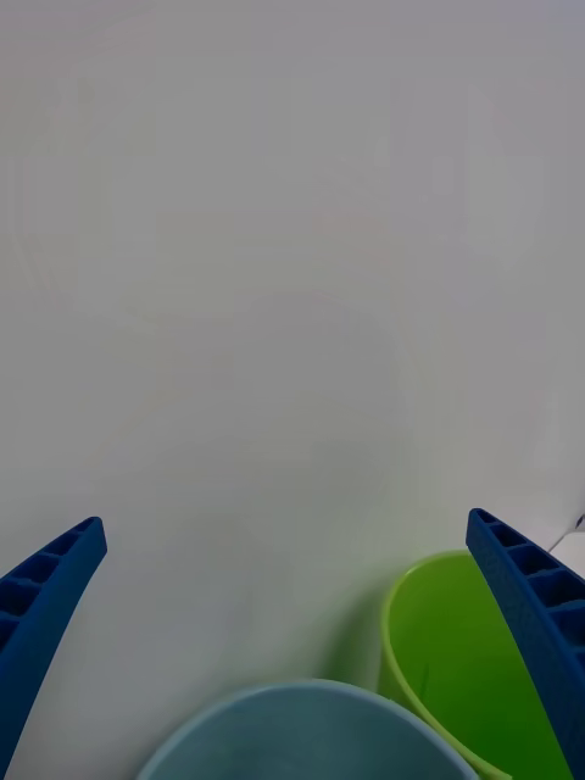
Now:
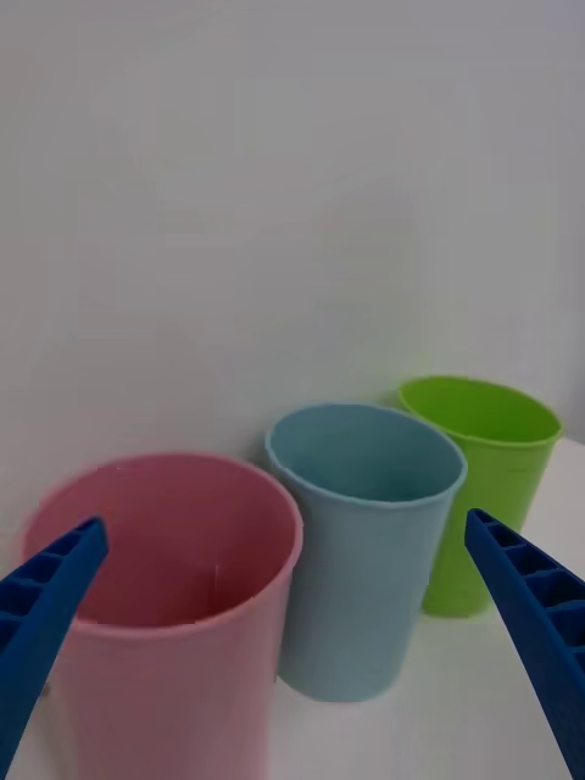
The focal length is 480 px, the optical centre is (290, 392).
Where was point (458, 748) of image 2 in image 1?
out of view
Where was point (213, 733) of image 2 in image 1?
out of view
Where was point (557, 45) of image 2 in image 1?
out of view
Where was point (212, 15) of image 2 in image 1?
out of view
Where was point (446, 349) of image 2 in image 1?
[450, 498]
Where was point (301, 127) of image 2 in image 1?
[106, 181]
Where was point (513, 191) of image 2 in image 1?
[539, 251]
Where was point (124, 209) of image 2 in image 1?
out of view
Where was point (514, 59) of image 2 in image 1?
[538, 38]
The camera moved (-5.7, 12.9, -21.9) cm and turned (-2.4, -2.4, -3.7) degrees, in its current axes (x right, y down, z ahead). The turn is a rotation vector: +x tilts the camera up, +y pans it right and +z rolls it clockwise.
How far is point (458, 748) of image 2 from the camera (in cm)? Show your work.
Match in image 1: out of view, so can't triangulate
Depth by eye ≈ 39.4 cm
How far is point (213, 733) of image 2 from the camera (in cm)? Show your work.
Match in image 1: out of view, so can't triangulate
Depth by eye ≈ 27.4 cm
